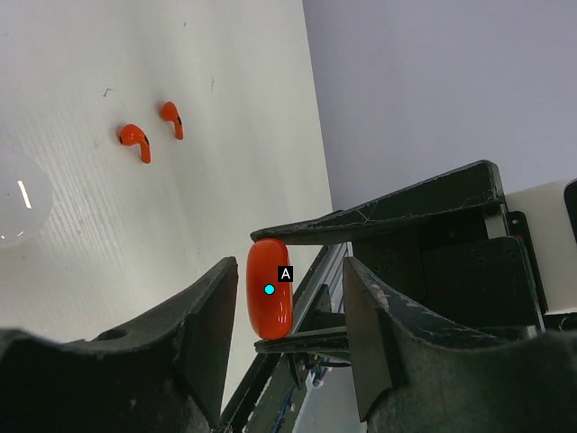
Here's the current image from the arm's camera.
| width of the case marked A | 0.021 meters |
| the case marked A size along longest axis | 0.046 meters |
